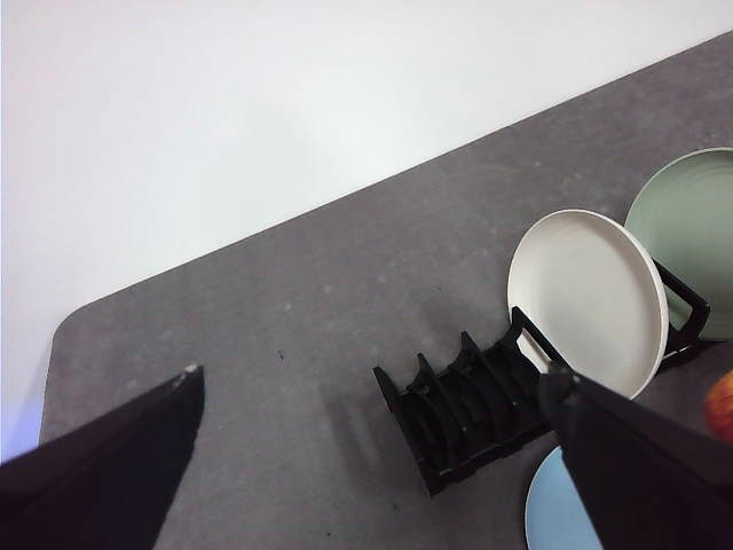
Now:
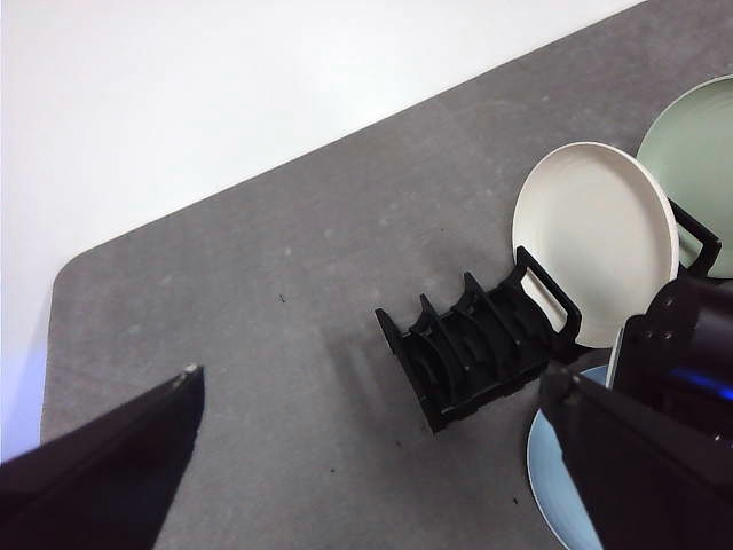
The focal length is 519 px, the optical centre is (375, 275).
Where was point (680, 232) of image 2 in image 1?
[670, 295]
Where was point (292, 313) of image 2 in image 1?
[290, 369]
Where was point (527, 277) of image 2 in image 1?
[522, 337]
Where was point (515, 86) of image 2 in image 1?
[509, 151]
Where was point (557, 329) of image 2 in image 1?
hidden
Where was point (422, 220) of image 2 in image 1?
[419, 278]
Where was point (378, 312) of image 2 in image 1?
[376, 369]
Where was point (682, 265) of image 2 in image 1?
[673, 327]
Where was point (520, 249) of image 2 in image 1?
[515, 309]
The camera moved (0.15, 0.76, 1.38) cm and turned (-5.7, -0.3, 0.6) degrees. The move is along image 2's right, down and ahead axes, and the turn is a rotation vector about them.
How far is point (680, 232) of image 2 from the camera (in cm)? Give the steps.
In image 1: (670, 295)
Lens distortion: small
Corrected for the turn = (670, 295) rotated by (5.7, 0.3, -0.6) degrees = (674, 240)
Shift in y = 240 - 232 = 8 px, too small to triangulate
Depth by eye ≈ 57.1 cm
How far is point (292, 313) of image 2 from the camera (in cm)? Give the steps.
In image 1: (290, 369)
Lens distortion: small
Corrected for the turn = (290, 369) rotated by (5.7, 0.3, -0.6) degrees = (295, 317)
Shift in y = 317 - 313 = 4 px, too small to triangulate
Depth by eye ≈ 68.4 cm
